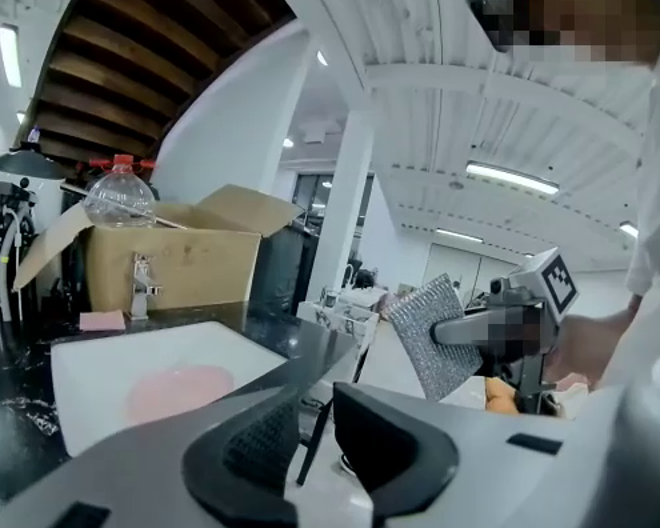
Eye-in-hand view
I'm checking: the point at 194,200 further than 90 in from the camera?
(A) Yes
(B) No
B
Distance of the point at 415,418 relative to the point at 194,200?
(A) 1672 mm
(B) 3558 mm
A
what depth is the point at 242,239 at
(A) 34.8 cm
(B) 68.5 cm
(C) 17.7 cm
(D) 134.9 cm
B
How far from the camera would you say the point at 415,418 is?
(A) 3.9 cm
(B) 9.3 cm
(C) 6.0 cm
C
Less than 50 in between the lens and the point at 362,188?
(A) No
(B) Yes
A
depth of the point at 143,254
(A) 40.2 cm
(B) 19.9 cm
A
